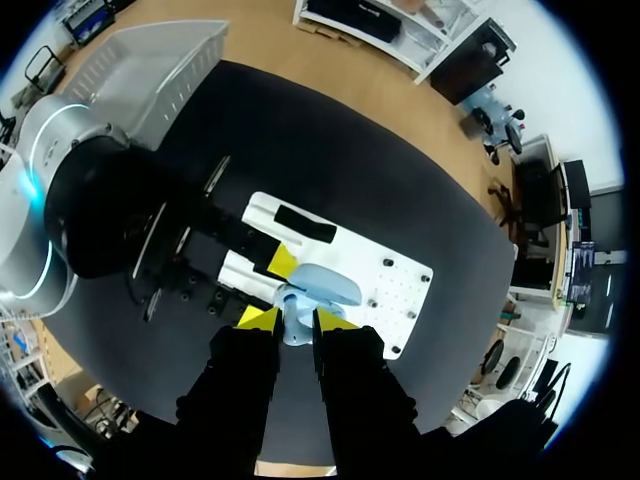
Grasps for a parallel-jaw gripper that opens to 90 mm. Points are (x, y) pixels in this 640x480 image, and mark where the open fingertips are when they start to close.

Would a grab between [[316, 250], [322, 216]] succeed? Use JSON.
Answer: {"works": true}

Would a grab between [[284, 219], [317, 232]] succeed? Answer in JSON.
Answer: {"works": false, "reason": "too_narrow"}

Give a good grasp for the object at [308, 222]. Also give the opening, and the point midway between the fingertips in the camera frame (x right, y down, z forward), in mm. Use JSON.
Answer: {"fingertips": [[294, 242], [308, 209]], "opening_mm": 43, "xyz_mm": [-6, -9, 249]}

